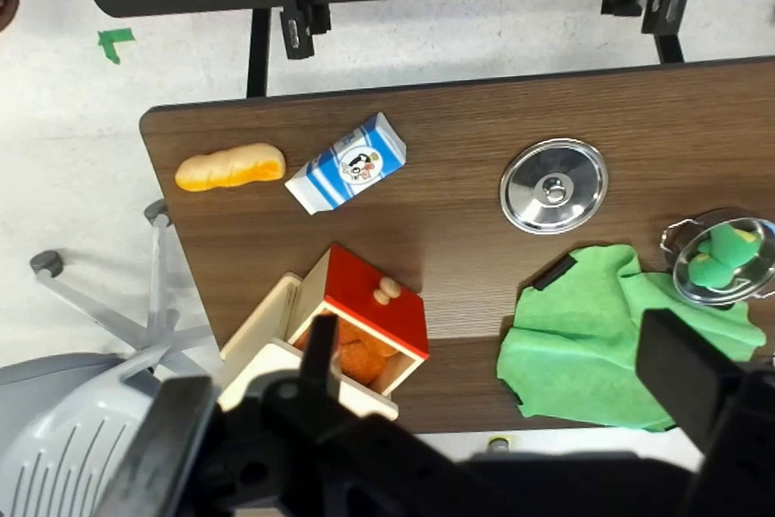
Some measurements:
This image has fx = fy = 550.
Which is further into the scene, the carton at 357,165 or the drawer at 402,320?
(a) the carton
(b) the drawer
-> (b) the drawer
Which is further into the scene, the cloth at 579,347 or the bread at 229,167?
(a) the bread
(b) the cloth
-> (b) the cloth
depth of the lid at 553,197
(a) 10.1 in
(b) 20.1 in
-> (b) 20.1 in
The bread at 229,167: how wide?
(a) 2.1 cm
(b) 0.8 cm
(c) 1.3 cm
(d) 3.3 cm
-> (d) 3.3 cm
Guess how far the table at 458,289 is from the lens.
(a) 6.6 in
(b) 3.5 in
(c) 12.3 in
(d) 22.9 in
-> (d) 22.9 in
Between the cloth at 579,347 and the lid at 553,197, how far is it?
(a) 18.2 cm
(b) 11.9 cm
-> (a) 18.2 cm
